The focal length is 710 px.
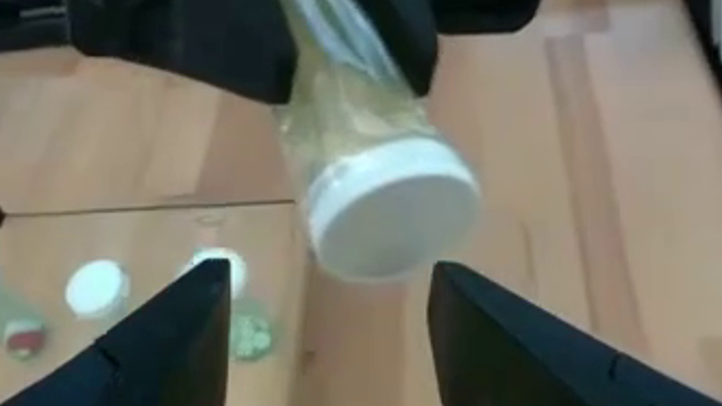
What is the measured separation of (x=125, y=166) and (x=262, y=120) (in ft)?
0.35

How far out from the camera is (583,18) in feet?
1.73

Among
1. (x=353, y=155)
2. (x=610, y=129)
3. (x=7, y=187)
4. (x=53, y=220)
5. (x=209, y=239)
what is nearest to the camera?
(x=353, y=155)

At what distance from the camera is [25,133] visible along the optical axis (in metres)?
0.54

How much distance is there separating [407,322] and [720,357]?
0.15 meters

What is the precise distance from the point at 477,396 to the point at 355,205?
0.03 metres

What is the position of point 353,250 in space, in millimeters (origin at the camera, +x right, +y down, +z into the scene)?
(-2, 7, 105)

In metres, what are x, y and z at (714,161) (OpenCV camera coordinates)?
(0.199, -0.024, 0.429)

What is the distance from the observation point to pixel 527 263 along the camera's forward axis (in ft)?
1.32

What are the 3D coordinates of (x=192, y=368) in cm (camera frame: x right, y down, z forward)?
(-1.8, 1.7, 7.3)

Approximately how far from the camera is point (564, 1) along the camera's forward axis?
1.777 feet

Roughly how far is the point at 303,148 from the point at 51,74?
55.2cm

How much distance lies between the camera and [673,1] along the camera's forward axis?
0.52 meters

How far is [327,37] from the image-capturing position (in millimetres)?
122

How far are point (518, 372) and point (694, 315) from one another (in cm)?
32.9

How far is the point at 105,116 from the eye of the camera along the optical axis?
0.54 metres

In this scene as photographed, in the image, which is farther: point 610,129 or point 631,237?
point 610,129

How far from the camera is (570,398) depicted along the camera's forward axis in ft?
0.22

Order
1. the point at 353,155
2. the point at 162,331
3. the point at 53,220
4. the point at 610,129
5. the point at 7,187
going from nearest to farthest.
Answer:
1. the point at 162,331
2. the point at 353,155
3. the point at 53,220
4. the point at 610,129
5. the point at 7,187

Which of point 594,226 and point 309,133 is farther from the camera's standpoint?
point 594,226

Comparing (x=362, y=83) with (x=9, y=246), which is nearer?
(x=362, y=83)

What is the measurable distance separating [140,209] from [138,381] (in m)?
0.36

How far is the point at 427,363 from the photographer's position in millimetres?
372
